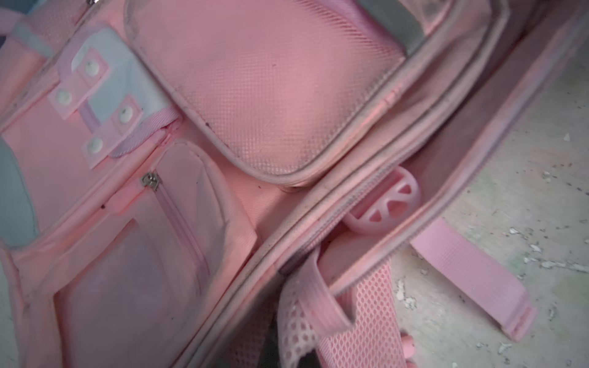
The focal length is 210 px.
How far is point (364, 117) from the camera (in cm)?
7.5
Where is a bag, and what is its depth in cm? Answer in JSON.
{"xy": [234, 146], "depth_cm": 9.0}
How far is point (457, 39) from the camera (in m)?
0.070
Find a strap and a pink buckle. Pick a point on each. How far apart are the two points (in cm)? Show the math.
Strap: at (475, 272), depth ≈ 15.0 cm
Pink buckle: at (78, 86), depth ≈ 14.4 cm
Offset across the image ≈ 30.9 cm
Depth offset = 15.0 - 14.4 = 0.6 cm
Straight-line distance = sqrt(offset across the image^2 + depth offset^2) = sqrt(30.9^2 + 0.6^2) = 30.9 cm
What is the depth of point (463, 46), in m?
0.070
